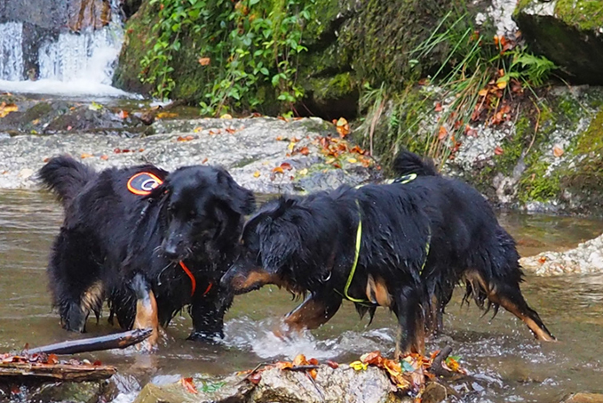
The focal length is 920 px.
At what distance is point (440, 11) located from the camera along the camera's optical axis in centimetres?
1134

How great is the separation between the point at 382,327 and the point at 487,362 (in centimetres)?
100

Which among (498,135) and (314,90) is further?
(314,90)

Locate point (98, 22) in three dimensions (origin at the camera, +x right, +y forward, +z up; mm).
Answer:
(-3740, 16834, 3283)

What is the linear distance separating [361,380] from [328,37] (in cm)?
923

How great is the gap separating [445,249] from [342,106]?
25.1 feet

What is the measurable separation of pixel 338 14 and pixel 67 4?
20.9 feet

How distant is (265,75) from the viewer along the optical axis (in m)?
13.9

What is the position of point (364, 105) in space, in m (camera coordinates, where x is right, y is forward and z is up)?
(0.83, 12.10, 1.26)

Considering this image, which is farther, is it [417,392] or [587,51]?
[587,51]

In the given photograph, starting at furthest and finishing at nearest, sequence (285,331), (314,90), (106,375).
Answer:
1. (314,90)
2. (285,331)
3. (106,375)

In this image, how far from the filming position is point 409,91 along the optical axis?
37.6 feet

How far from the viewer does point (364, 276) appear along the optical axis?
5412 millimetres

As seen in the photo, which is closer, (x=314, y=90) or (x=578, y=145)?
(x=578, y=145)

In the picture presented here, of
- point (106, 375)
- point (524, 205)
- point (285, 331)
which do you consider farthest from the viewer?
point (524, 205)

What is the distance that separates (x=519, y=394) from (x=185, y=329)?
2.39 metres

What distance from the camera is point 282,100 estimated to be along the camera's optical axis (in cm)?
1359

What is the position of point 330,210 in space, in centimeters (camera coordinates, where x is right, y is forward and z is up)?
(17, 525, -5)

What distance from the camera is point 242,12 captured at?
47.1 ft

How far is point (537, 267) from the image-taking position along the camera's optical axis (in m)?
7.63

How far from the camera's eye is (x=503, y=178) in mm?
10452

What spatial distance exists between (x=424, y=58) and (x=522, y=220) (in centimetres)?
280

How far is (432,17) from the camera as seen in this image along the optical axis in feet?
37.4
